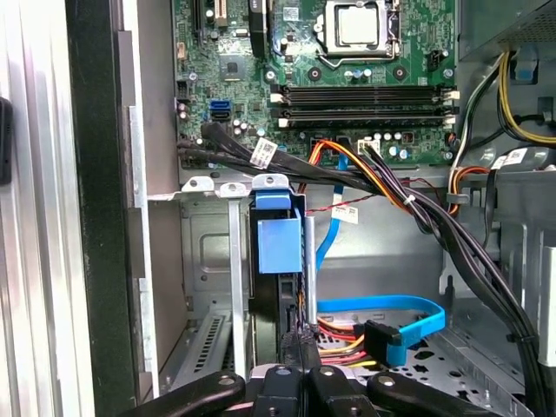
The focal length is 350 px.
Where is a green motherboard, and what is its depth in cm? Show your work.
Location: (217, 65)
Endpoints: (176, 82), (453, 82)
Apparent size = 453 - 176 = 277 px
True size: about 24.0 cm
Distance = focal length * true size / apparent size = 350 * 24.0 / 277 = 30.3 cm
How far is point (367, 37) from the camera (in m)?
0.291
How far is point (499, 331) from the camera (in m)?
0.264
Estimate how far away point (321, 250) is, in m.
0.264
